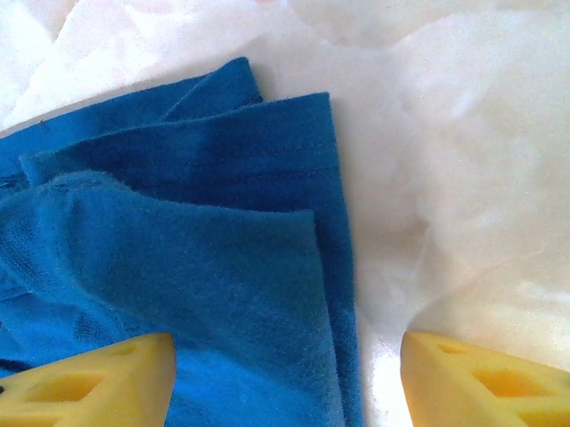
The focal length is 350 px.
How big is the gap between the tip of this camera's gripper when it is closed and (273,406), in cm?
1.6

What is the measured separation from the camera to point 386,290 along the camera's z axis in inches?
3.59

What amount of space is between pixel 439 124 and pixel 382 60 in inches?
0.80

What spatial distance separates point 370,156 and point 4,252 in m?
0.09

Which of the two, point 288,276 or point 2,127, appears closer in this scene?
point 288,276

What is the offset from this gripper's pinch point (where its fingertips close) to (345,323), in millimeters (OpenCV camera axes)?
(15, -7, 1)

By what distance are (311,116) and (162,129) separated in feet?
0.14

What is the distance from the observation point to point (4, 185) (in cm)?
14.7

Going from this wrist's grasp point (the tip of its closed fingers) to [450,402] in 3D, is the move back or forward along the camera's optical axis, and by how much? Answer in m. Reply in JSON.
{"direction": "back", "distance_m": 0.026}

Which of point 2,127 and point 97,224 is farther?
point 2,127

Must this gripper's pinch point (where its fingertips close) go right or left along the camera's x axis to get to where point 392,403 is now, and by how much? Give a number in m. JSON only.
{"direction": "right", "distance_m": 0.029}

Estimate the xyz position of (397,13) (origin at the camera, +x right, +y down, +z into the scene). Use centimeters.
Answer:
(2.6, -4.6, 7.9)

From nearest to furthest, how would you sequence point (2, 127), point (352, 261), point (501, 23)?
point (501, 23) → point (352, 261) → point (2, 127)

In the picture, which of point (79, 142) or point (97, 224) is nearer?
point (97, 224)

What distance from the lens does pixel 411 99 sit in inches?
3.18

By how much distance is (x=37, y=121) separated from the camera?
141 millimetres

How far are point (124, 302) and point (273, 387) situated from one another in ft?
0.14

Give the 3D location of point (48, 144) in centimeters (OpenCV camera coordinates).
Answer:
(-9.0, -2.8, 13.2)

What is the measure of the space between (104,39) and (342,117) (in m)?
0.09

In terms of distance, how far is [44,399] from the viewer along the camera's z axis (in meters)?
0.07

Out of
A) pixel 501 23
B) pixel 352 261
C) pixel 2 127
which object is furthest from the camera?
pixel 2 127

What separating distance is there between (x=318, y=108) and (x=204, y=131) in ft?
0.10

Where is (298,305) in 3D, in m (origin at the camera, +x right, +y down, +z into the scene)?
(0.003, 0.021, 0.084)

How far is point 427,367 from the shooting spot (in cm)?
7.8

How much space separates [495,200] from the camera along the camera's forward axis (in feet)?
0.25

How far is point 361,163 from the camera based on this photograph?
8.8 cm

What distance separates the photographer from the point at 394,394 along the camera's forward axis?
9.5cm
